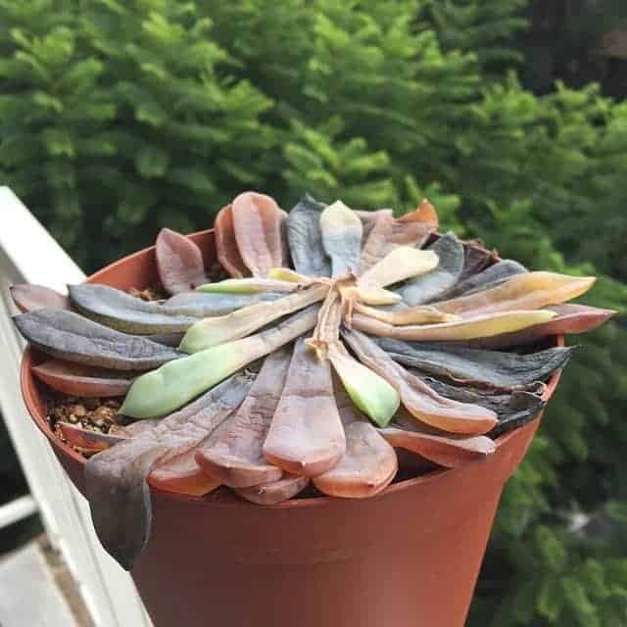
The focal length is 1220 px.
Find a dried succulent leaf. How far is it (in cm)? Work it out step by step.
Location: (478, 363)
Edges: (376, 342), (562, 367)
Apparent size = √((562 - 376)² + (367 - 342)²) = 188 px
Real size ≈ 4.5 cm
Distance = focal length × real size / apparent size = 1220 × 4.5 / 188 = 29.2 cm
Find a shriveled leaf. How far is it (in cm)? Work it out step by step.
Location: (457, 327)
Edges: (355, 327), (554, 315)
Apparent size = √((554 - 355)² + (327 - 315)²) = 199 px
Real size ≈ 4.8 cm
Distance = focal length × real size / apparent size = 1220 × 4.8 / 199 = 29.4 cm
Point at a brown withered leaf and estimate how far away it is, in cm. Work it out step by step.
Location: (138, 461)
Edges: (97, 532), (236, 375)
Apparent size = √((236 - 97)² + (532 - 375)²) = 210 px
Real size ≈ 4.5 cm
Distance = focal length × real size / apparent size = 1220 × 4.5 / 210 = 26.1 cm
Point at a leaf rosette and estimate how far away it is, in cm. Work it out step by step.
Location: (302, 359)
Edges: (47, 383), (605, 310)
Apparent size = √((605 - 47)² + (383 - 310)²) = 563 px
Real size ≈ 13.7 cm
Distance = focal length × real size / apparent size = 1220 × 13.7 / 563 = 29.7 cm
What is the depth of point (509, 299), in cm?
30.9
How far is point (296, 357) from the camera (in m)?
0.293
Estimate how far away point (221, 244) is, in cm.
35.0
